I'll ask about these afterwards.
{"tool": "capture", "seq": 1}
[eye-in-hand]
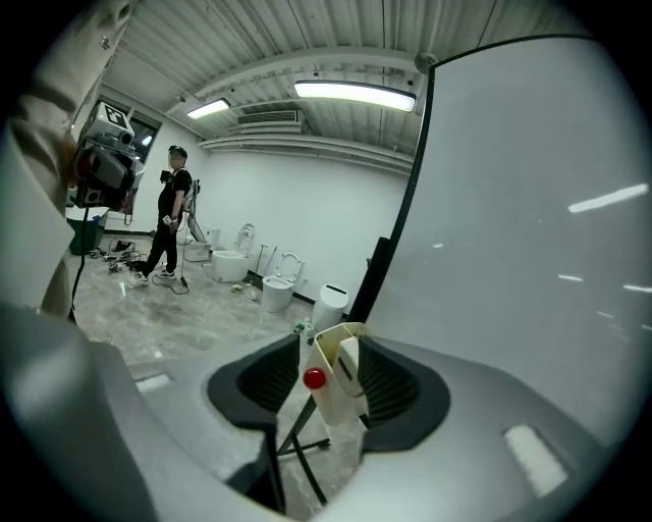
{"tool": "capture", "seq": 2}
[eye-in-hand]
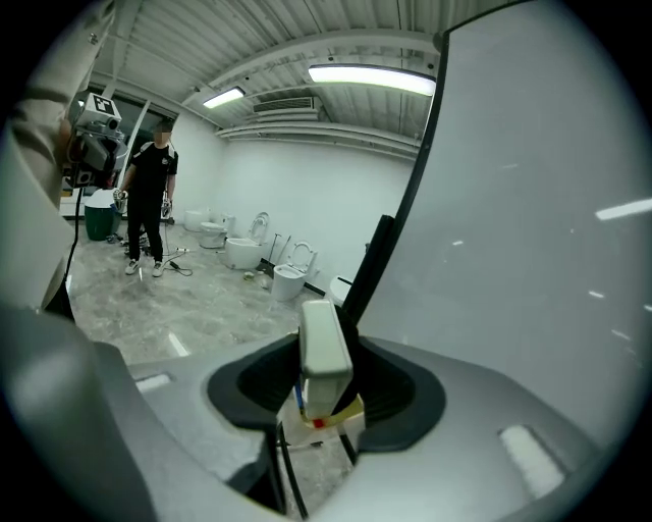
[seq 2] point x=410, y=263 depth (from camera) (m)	0.16
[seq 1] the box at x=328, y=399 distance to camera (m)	0.16
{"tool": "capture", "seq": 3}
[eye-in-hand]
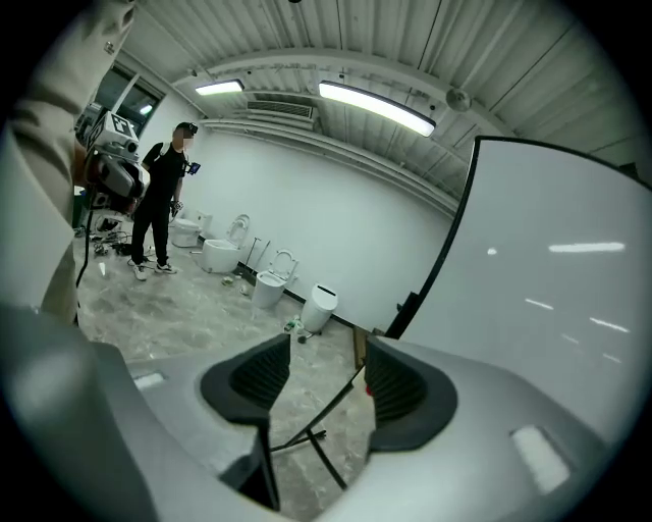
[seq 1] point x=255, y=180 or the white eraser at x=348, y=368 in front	white eraser at x=348, y=368
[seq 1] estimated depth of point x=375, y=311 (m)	0.26
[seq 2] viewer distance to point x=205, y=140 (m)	2.56
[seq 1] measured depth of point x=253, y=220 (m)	2.73
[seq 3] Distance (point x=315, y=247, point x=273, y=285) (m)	0.97
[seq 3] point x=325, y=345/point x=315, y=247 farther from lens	point x=315, y=247
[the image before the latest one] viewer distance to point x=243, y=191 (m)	2.93
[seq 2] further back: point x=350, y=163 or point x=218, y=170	point x=218, y=170
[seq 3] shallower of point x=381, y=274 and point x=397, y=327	point x=397, y=327
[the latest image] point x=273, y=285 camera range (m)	1.91
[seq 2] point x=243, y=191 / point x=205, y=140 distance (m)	1.89
